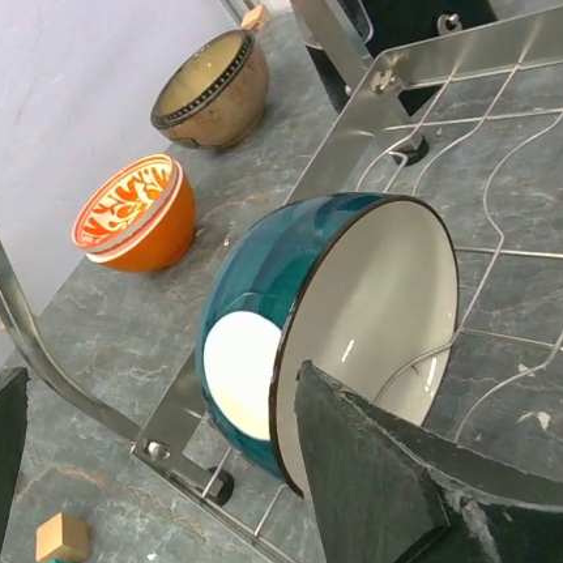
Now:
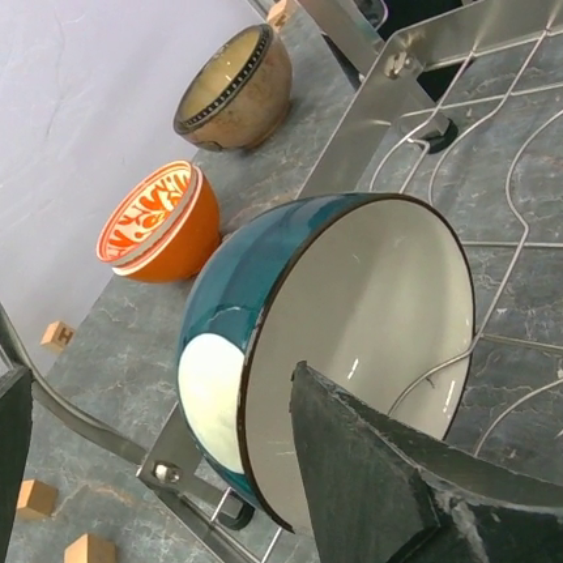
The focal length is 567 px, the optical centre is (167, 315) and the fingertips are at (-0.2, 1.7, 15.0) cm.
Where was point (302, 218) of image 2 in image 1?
[331, 211]
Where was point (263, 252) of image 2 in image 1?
[296, 240]
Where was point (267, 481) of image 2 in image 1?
[287, 450]
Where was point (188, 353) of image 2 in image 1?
[218, 330]
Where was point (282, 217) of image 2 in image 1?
[312, 209]
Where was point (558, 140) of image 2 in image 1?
[520, 163]
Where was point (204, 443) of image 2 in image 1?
[228, 415]
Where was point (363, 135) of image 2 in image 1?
[349, 143]
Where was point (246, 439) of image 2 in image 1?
[276, 413]
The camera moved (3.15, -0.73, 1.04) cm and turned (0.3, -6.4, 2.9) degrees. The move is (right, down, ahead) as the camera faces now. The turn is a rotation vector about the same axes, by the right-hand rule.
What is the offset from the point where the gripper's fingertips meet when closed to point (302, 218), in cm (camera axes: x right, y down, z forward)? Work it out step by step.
Same point in image 1: (331, 211)
Lens distortion: small
Without the rotation = (331, 211) rotated by (-0.3, 6.4, -2.9) degrees = (396, 200)
Shift in x = 396 - 302 = 94 px
Pixels from centre = 396 - 167 = 229 px
Depth = (focal length * move right - pixels from centre * move ahead) / shift = (567 * 3.15 - 229 * 1.04) / 94 = (1786.05 - 238.16) / 94 = 1547.89 / 94 = 16.5 cm
Right of the camera = (x - centre x) * depth / focal length = (302 - 167) * 16.5 / 567 = 3.9 cm
Down from the camera = (y - centre y) * depth / focal length = (218 - 315) * 16.5 / 567 = -2.8 cm
From the fingertips = (right, down, depth) - fingertips = (3.9, -2.8, 16.5) - (-0.2, 1.7, 15.0) = (4.1, -4.5, 1.5) cm
Would the fingertips close on that exact spot? no
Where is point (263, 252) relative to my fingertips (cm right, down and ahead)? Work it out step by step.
Same point in image 1: (296, 240)
Lens distortion: small
Without the rotation = (296, 240) rotated by (-0.3, 6.4, -2.9) degrees = (360, 232)
Shift in x = 360 - 263 = 97 px
Pixels from centre = 360 - 167 = 193 px
Depth = (focal length * move right - pixels from centre * move ahead) / shift = (567 * 3.15 - 193 * 1.04) / 97 = (1786.05 - 200.72) / 97 = 1585.33 / 97 = 16.3 cm
Right of the camera = (x - centre x) * depth / focal length = (263 - 167) * 16.3 / 567 = 2.8 cm
Down from the camera = (y - centre y) * depth / focal length = (252 - 315) * 16.3 / 567 = -1.8 cm
From the fingertips = (right, down, depth) - fingertips = (2.8, -1.8, 16.3) - (-0.2, 1.7, 15.0) = (3.0, -3.5, 1.3) cm
Would the fingertips close on that exact spot? no
